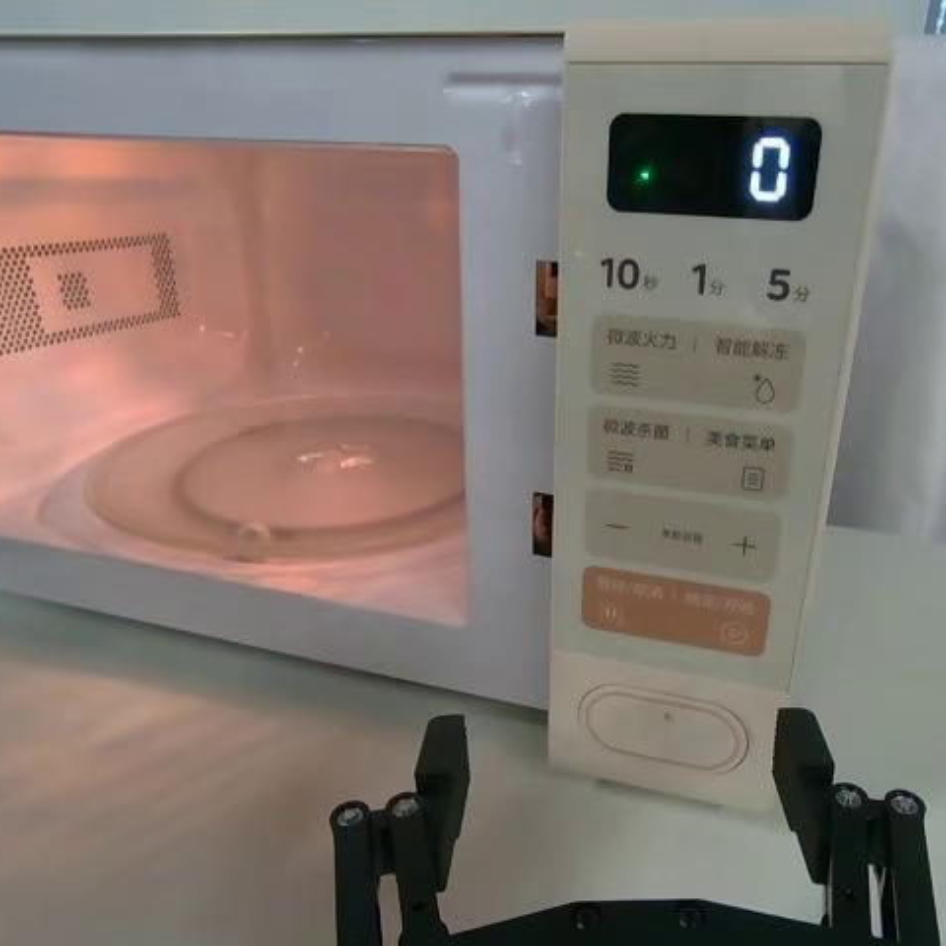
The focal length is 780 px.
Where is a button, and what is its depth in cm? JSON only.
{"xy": [678, 730], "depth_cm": 26.1}
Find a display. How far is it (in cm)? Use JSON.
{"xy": [688, 166], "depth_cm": 19.7}
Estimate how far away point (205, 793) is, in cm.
28.3
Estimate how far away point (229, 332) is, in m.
0.555
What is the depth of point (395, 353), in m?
0.574
